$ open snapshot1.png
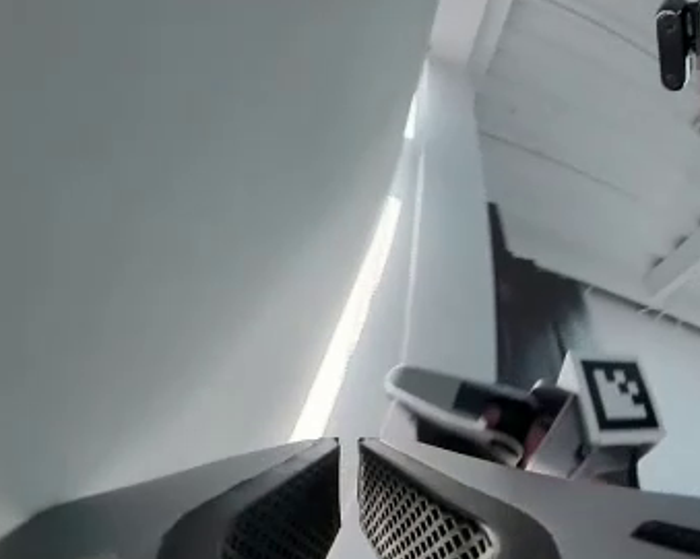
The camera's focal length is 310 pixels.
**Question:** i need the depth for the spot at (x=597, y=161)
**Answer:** 143.3 centimetres

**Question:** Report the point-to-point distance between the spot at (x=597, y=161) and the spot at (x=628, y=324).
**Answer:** 132.1 centimetres

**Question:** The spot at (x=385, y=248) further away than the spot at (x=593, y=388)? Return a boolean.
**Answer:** True

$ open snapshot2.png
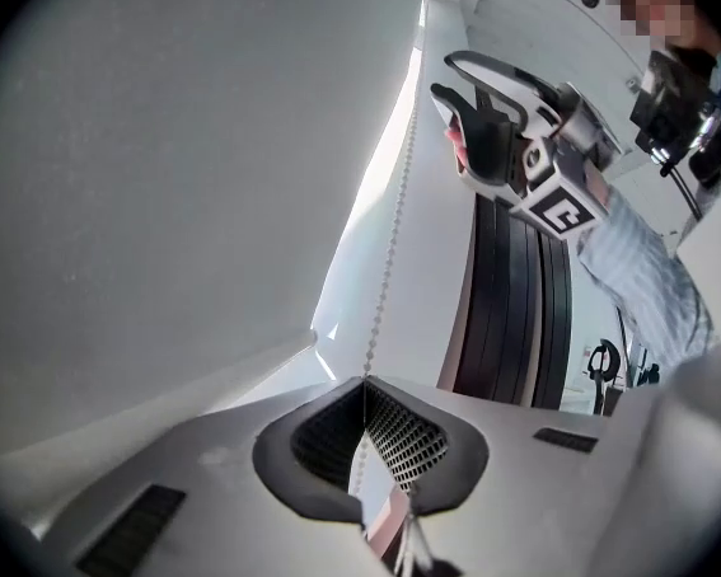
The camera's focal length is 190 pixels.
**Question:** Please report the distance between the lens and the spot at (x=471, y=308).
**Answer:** 26.0 centimetres

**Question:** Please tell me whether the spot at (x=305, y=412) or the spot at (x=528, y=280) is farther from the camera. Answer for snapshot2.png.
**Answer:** The spot at (x=528, y=280)

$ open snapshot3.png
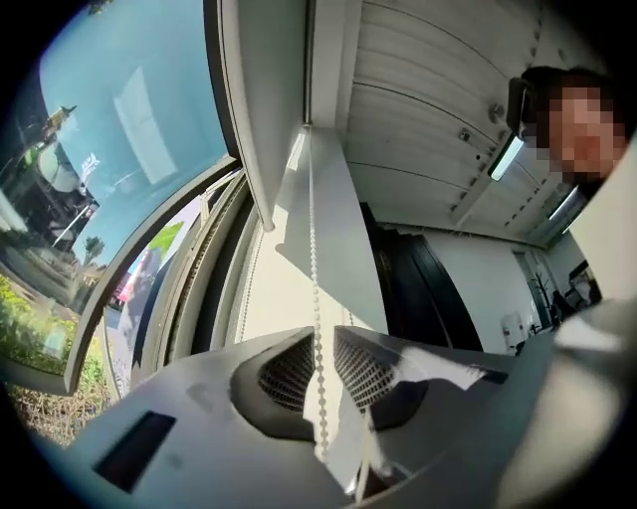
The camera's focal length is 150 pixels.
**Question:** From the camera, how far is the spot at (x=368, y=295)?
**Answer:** 24.3 centimetres

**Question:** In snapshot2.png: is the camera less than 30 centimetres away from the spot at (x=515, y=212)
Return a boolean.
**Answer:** True

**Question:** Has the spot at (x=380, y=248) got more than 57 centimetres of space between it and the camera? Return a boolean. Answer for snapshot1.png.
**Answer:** False

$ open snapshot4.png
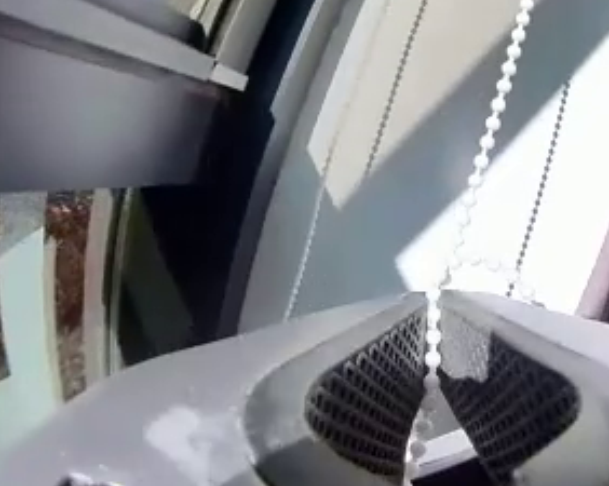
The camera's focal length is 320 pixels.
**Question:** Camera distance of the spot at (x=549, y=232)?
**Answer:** 18.6 centimetres

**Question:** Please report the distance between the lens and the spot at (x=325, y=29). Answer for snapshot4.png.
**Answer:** 20.5 centimetres

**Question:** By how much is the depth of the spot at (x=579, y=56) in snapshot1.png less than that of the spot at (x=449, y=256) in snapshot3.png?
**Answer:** 67.8 centimetres

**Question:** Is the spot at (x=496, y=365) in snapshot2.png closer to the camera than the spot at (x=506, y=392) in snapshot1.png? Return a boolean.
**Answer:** False

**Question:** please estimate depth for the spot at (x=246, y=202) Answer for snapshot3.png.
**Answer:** 30.3 centimetres

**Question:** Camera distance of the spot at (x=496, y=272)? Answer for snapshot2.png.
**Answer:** 26.9 centimetres

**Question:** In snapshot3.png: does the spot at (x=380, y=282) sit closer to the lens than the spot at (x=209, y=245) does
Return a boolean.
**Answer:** False

